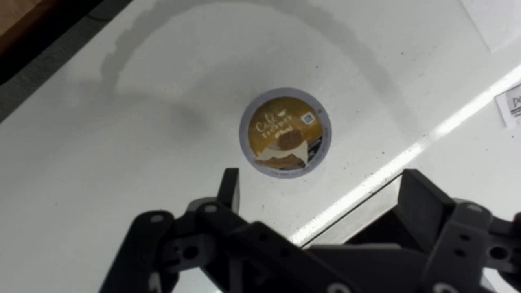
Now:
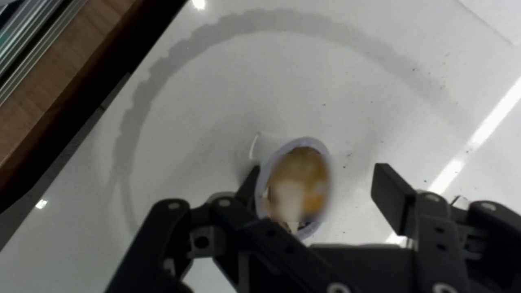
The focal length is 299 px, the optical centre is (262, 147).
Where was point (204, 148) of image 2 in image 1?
[200, 81]
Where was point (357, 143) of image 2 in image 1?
[336, 108]
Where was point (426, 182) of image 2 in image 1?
[384, 154]
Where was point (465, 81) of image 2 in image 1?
[442, 74]
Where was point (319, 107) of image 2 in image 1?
[312, 68]
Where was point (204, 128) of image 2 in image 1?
[204, 63]
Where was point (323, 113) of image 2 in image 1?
[315, 75]
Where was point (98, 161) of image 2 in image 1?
[96, 71]
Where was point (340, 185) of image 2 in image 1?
hidden
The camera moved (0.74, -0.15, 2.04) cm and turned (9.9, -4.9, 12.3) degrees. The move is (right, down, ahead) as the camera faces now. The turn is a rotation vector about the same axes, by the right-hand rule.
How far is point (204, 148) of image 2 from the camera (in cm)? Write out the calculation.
Match in image 1: (200, 81)
Lens distortion: small
Corrected for the turn = (200, 81) rotated by (-9.9, 4.9, -12.3) degrees = (220, 145)
Parallax in x = 220 - 204 = 16 px
Pixels from centre = 220 - 262 = -42 px
Depth = (focal length × move right - pixels from centre × move ahead) / parallax = (299 × 0.74 - (-42) × 2.04) / 16 = (221.26 - (-85.68)) / 16 = 306.94 / 16 = 19.2 cm
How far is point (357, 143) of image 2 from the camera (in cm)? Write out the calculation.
Match in image 1: (336, 108)
Lens distortion: small
Corrected for the turn = (336, 108) rotated by (-9.9, 4.9, -12.3) degrees = (358, 141)
Parallax in y = 141 - 143 = -2 px, too small to triangulate
Estimated depth ≈ 18.4 cm
